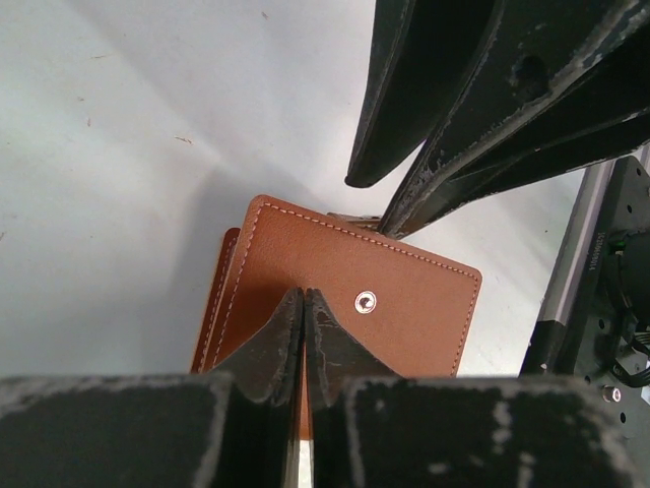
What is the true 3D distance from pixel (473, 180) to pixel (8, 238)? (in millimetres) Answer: 145 millimetres
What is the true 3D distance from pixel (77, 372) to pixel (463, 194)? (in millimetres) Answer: 135 millimetres
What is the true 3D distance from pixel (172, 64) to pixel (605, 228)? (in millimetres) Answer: 291 millimetres
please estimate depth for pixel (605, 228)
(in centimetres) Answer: 30.3 centimetres
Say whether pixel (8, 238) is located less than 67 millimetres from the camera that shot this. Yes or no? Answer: no
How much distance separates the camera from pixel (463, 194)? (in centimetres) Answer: 13.9 centimetres
